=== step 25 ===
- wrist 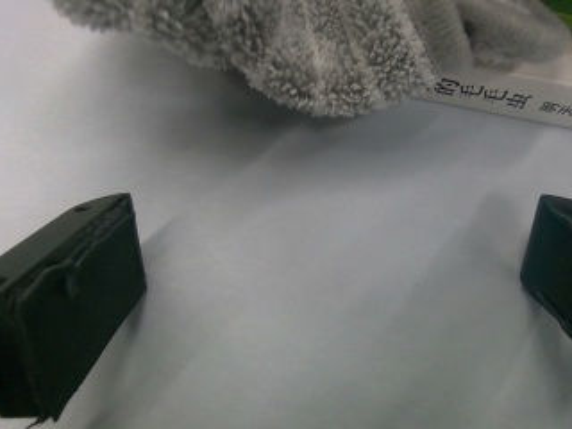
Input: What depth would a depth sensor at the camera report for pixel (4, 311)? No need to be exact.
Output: 2 inches.
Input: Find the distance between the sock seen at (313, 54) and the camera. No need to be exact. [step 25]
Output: 3 inches.
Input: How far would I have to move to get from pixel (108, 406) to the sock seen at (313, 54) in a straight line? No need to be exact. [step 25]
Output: 4 inches.
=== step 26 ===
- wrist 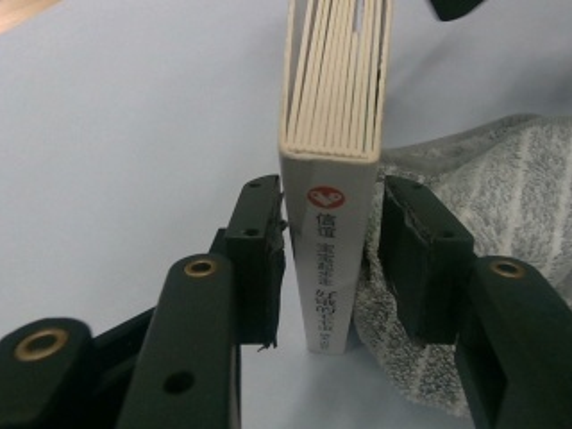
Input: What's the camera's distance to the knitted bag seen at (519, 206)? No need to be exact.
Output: 5 inches.
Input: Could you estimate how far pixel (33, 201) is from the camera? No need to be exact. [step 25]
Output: 4 inches.
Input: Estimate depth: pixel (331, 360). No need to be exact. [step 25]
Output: 4 inches.
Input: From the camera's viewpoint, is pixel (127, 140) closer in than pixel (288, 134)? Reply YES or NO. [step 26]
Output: NO.
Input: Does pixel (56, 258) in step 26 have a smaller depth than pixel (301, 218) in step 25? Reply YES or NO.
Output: NO.
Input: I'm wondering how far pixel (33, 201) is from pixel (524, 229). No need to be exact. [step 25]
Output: 5 inches.
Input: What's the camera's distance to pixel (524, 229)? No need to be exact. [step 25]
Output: 4 inches.
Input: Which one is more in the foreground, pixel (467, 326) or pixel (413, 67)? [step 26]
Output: Pixel (467, 326).
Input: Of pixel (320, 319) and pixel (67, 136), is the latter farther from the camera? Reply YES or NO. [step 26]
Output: YES.
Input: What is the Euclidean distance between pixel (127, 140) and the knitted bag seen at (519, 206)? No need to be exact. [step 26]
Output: 9 inches.
